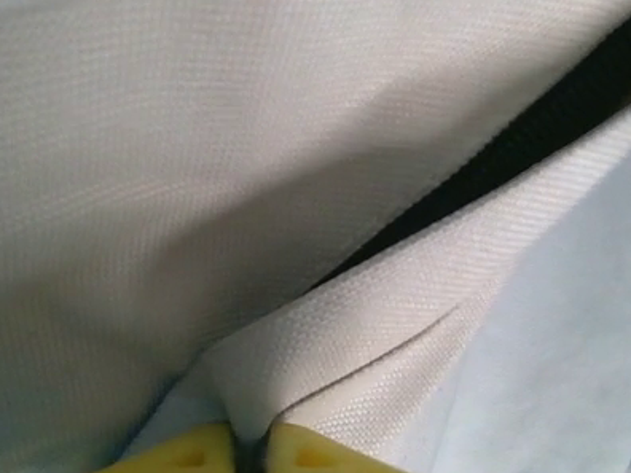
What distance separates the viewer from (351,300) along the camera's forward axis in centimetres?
10.5

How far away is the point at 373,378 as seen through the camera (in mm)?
116

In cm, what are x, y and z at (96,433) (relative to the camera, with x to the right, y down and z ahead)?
(-3.9, 3.5, 10.7)

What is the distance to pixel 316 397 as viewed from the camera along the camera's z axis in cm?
10.6

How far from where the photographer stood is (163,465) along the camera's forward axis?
0.075 m

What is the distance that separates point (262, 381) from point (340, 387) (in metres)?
0.018

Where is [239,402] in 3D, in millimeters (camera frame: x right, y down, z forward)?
(-12, 26, 97)

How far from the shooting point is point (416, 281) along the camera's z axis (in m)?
0.114

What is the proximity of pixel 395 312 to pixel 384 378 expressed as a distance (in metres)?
0.014

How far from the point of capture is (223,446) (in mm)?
81

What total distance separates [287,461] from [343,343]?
0.102 feet

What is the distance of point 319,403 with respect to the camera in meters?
0.107

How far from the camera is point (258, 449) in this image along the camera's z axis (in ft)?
0.279

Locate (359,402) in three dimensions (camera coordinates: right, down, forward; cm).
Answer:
(0.8, 3.0, 11.4)

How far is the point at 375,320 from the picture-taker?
0.360 ft
